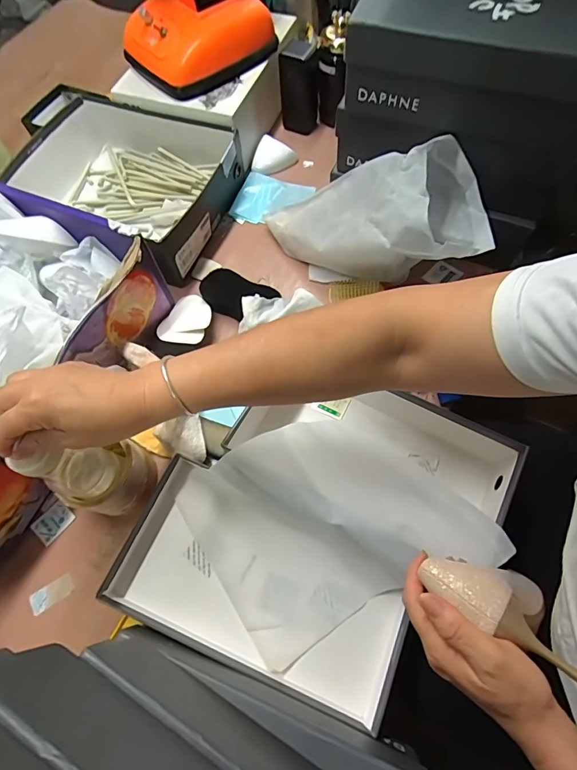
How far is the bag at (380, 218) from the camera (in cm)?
57.3
